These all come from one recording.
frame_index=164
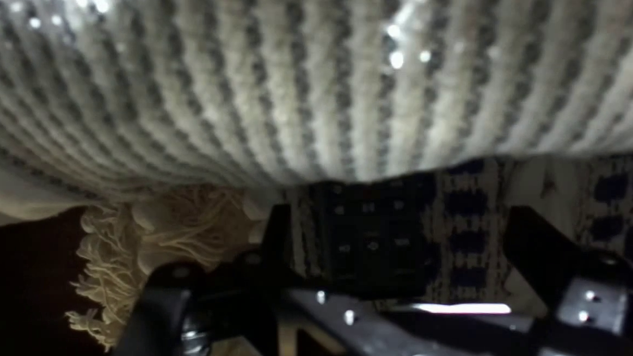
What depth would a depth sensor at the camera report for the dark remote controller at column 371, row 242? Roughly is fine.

around 8 inches

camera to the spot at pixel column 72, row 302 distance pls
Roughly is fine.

around 12 inches

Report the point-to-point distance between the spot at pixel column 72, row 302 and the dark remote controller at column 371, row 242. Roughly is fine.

around 10 inches

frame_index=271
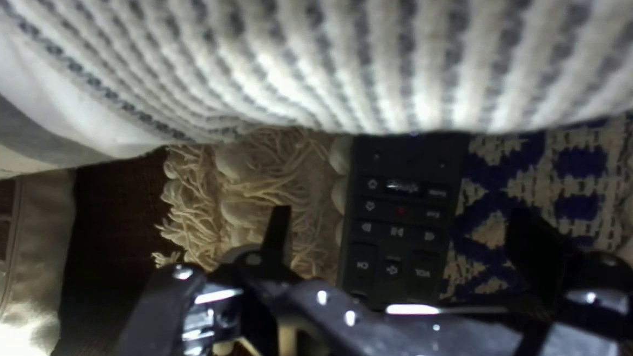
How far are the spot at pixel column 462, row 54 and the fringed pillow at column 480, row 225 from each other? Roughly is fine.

around 5 inches

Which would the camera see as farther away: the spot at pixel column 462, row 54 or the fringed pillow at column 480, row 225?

the fringed pillow at column 480, row 225

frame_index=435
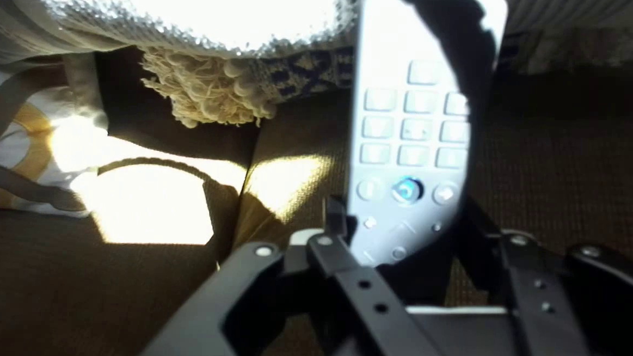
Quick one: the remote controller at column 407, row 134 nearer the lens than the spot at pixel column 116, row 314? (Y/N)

Y

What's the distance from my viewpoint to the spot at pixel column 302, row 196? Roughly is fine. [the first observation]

around 8 inches

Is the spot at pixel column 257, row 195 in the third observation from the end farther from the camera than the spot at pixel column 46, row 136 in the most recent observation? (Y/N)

N

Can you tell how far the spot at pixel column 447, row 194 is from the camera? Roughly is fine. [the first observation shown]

around 8 inches

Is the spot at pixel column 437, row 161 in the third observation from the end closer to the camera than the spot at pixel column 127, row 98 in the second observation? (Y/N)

Y

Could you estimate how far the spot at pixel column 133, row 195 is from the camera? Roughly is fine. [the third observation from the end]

around 5 inches

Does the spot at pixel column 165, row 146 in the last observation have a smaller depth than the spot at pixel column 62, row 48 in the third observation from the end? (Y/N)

N

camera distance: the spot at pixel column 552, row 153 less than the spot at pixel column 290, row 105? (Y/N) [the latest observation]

Y

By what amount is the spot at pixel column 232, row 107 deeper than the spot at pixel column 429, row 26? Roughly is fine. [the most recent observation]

around 11 inches

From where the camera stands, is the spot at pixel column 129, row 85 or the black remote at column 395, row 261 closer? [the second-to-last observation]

the spot at pixel column 129, row 85

